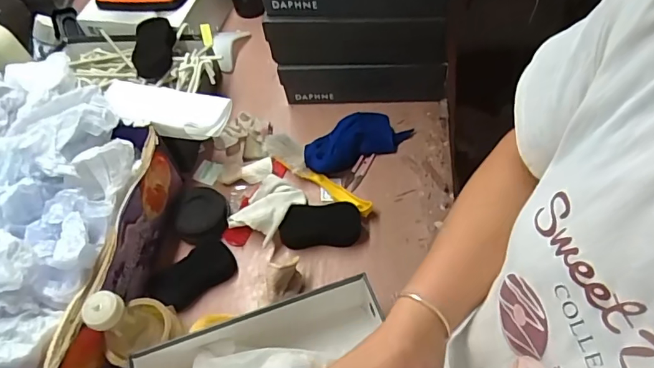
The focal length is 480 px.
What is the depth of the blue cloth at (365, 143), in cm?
83.9
